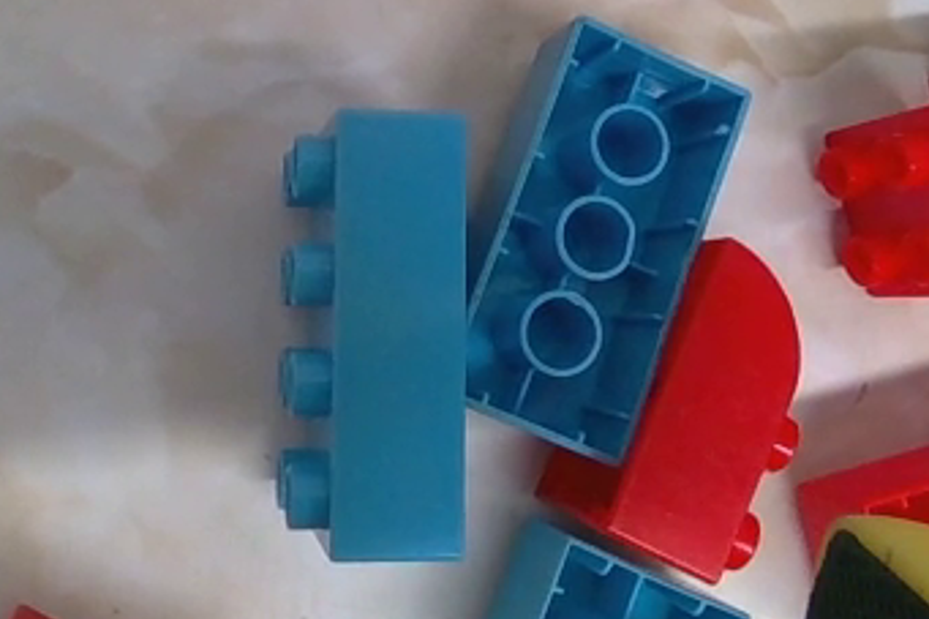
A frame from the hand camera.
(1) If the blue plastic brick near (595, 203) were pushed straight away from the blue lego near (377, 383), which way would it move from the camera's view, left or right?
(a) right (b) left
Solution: a
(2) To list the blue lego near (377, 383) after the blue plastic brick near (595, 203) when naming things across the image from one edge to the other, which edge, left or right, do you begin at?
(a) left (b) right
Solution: b
